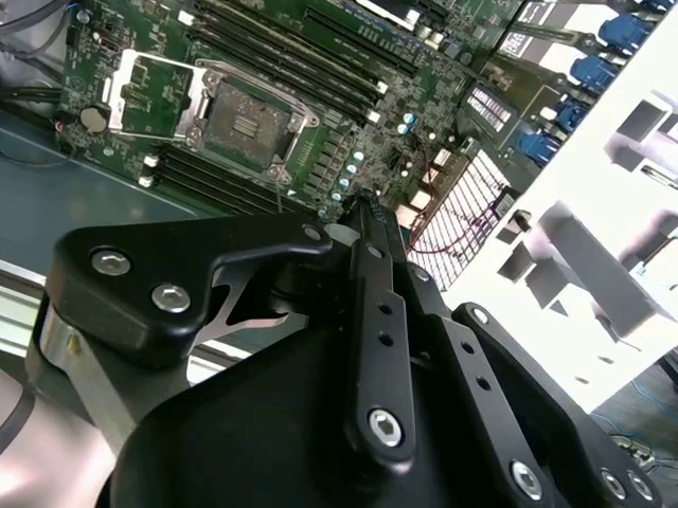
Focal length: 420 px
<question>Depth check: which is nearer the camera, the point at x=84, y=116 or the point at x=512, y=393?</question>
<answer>The point at x=512, y=393</answer>
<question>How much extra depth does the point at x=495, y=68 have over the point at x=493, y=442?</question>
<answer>19.8 centimetres</answer>
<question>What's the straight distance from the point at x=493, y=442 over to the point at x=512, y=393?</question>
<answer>3.4 centimetres</answer>
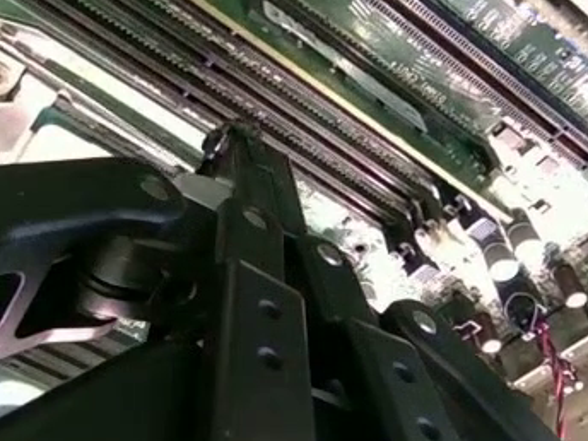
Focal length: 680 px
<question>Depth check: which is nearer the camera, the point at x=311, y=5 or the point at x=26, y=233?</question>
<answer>The point at x=26, y=233</answer>
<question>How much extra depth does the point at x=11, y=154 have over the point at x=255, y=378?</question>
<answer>9.3 centimetres</answer>
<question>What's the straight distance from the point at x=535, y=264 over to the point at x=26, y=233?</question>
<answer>17.0 centimetres</answer>
